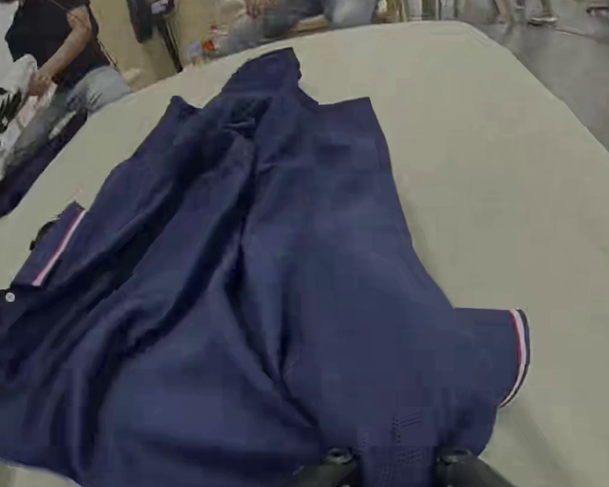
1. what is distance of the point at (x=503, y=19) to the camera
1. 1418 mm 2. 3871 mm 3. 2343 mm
3
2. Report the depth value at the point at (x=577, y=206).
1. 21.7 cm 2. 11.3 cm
1
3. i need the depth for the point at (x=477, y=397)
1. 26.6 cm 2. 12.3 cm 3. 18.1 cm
2
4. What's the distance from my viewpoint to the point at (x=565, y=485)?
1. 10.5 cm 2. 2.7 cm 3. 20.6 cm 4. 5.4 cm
1
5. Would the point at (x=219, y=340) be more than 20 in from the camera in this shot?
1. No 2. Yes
1
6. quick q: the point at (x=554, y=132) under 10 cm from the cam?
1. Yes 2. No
2
